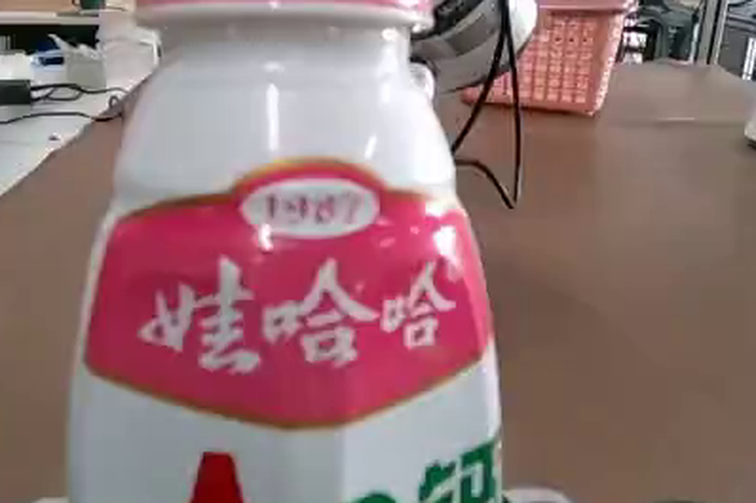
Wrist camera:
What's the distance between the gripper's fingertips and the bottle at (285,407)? ~81mm.
